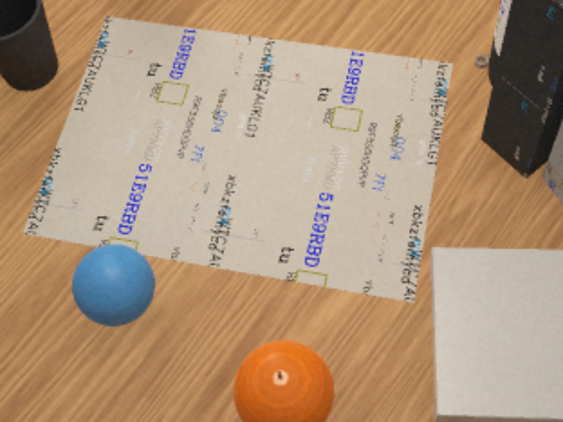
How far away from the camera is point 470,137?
71.0 cm

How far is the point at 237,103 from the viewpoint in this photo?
29.13 inches

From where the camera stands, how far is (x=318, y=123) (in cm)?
72.6

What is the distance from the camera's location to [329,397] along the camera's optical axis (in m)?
0.58

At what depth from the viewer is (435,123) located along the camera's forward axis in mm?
718

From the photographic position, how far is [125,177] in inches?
28.20

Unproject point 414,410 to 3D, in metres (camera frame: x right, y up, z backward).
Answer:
(0.088, -0.133, -0.619)

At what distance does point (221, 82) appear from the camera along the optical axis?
75.1 cm

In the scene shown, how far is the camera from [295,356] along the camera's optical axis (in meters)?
0.58

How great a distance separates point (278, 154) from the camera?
2.348 ft
